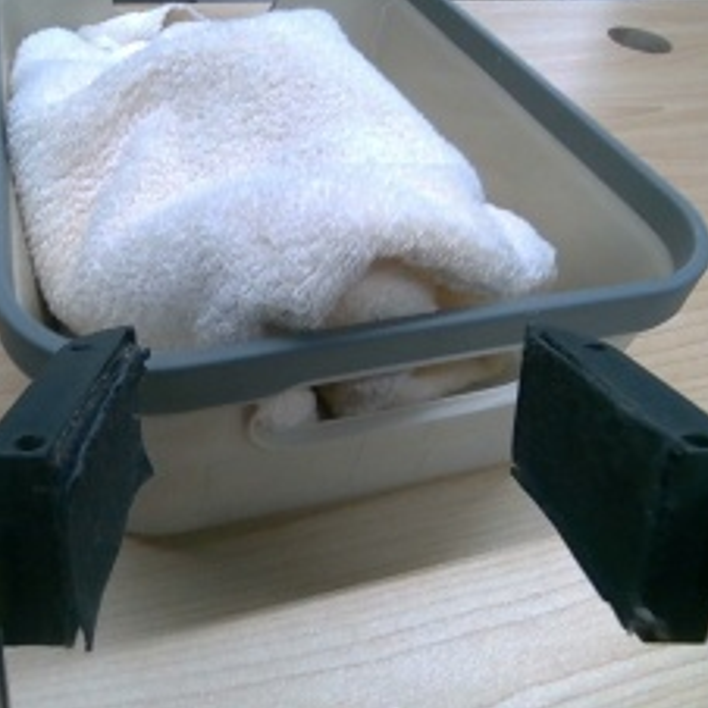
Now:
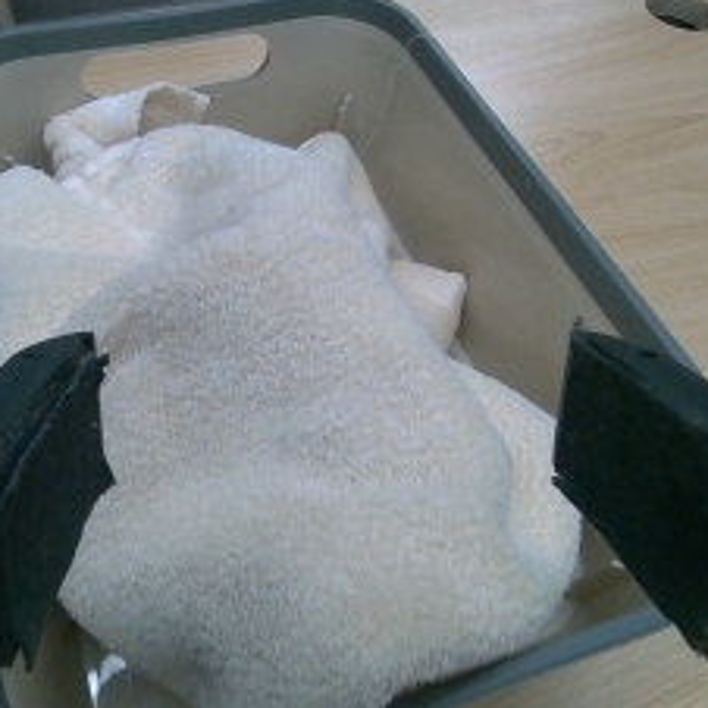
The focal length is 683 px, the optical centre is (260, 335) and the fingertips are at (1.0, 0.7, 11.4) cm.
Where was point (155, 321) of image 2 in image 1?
[175, 77]
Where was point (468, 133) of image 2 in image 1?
[451, 41]
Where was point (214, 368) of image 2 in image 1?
[224, 111]
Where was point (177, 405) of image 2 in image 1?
[188, 140]
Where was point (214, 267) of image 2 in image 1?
[229, 38]
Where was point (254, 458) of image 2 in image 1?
[255, 172]
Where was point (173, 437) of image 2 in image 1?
[185, 163]
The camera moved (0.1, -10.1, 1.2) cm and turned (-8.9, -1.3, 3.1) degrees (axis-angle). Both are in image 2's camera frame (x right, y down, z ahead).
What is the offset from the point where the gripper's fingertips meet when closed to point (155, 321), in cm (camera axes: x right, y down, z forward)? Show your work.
In image 1: (175, 77)
Lens distortion: small
With the camera's turn undone = (175, 77) rotated by (8.9, 1.3, -3.1) degrees = (167, -47)
Shift in y = -47 - 321 = -368 px
Pixels from centre = -47 - 335 = -382 px
Depth = (focal length × move down - pixels from centre × move ahead) / shift = (683 × (-10.1) - (-382) × 1.2) / (-368) = (-6898.3 - (-458.4)) / (-368) = -6439.9 / (-368) = 17.5 cm
Right of the camera = (x - centre x) × depth / focal length = (155 - 260) × 17.5 / 683 = -2.7 cm
Down from the camera = (y - centre y) × depth / focal length = (321 - 335) × 17.5 / 683 = -0.4 cm
Offset = (right, down, depth) - fingertips = (-2.7, -0.4, 17.5) - (1.0, 0.7, 11.4) = (-3.7, -1.1, 6.1) cm
Between the fingers? no
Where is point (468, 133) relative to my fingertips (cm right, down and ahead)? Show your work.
In image 1: (451, 41)
Lens distortion: small
With the camera's turn undone = (451, 41) rotated by (8.9, 1.3, -3.1) degrees = (464, -109)
Shift in y = -109 - 133 = -242 px
Pixels from centre = -109 - 335 = -444 px
Depth = (focal length × move down - pixels from centre × move ahead) / shift = (683 × (-10.1) - (-444) × 1.2) / (-242) = (-6898.3 - (-532.8)) / (-242) = -6365.5 / (-242) = 26.3 cm
Right of the camera = (x - centre x) × depth / focal length = (468 - 260) × 26.3 / 683 = 8.0 cm
Down from the camera = (y - centre y) × depth / focal length = (133 - 335) × 26.3 / 683 = -7.8 cm
Offset = (right, down, depth) - fingertips = (8.0, -7.8, 26.3) - (1.0, 0.7, 11.4) = (7.0, -8.5, 14.9) cm
Between the fingers? no
